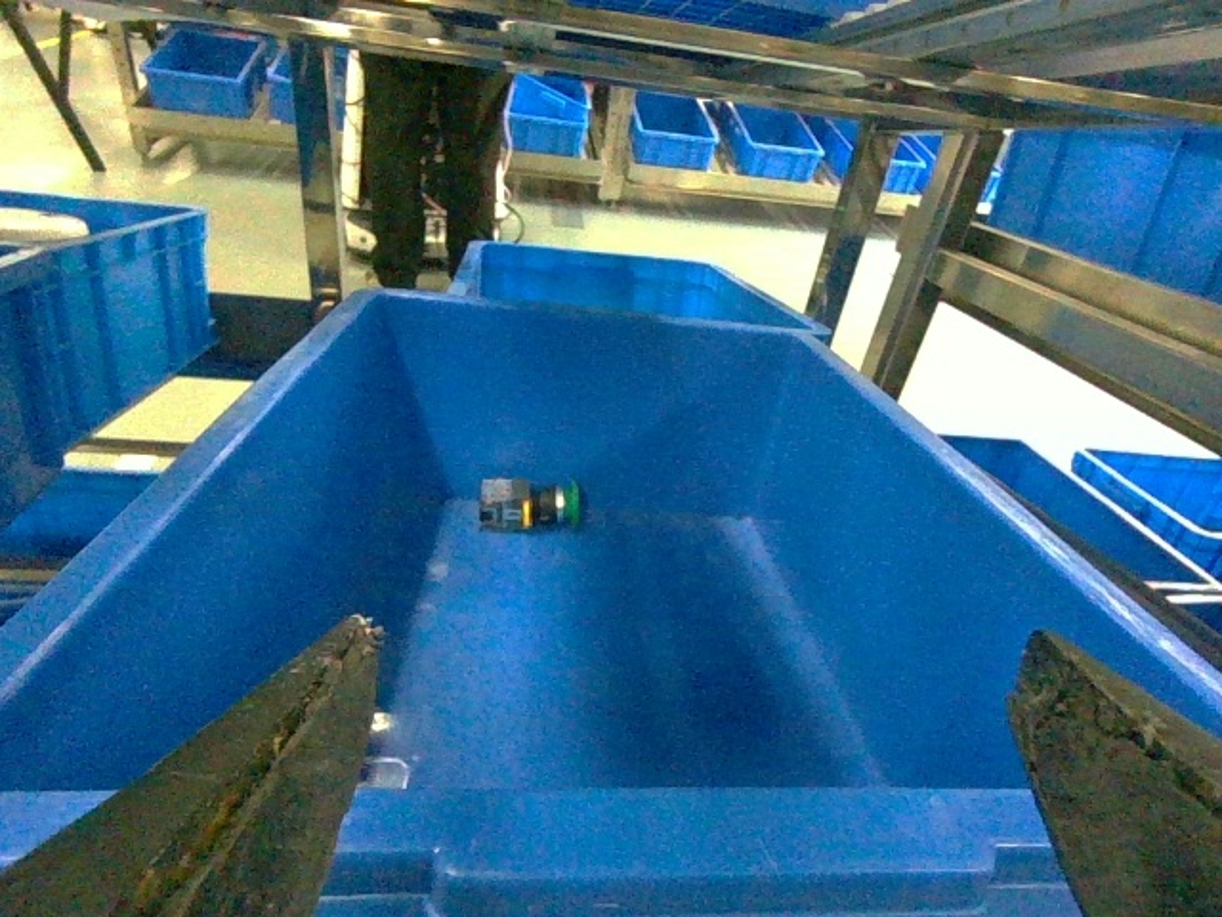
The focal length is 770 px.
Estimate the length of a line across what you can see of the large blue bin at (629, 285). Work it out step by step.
Physical size ≈ 34.0 cm
Endpoints: (460, 265), (782, 304)
Apparent size = √((782 − 460)² + (304 − 265)²) = 324 px
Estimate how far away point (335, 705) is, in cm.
8.6
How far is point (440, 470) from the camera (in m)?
0.62
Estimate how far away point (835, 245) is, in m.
1.00
